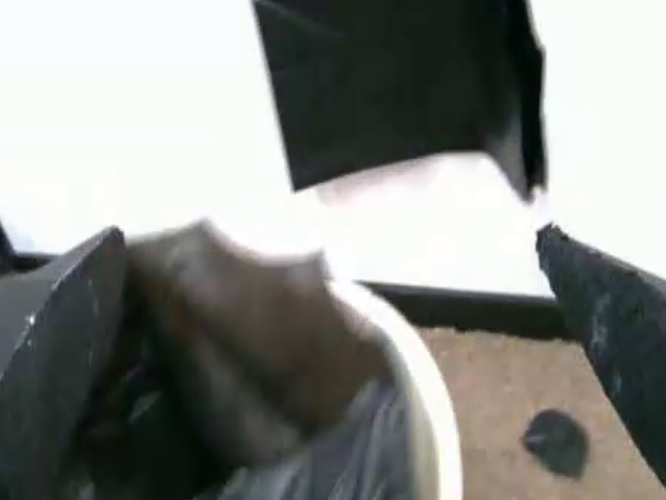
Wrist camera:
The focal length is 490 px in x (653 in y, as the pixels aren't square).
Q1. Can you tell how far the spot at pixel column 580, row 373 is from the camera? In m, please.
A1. I'd estimate 0.639 m.

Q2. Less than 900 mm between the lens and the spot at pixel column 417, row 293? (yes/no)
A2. yes

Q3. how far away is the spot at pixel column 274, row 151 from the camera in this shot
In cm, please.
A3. The camera is 63.1 cm from the spot at pixel column 274, row 151.

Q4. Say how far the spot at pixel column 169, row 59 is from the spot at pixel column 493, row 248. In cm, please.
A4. 43.9 cm

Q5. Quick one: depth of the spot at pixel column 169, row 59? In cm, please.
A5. 59.8 cm.

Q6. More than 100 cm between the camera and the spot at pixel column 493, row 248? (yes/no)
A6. no

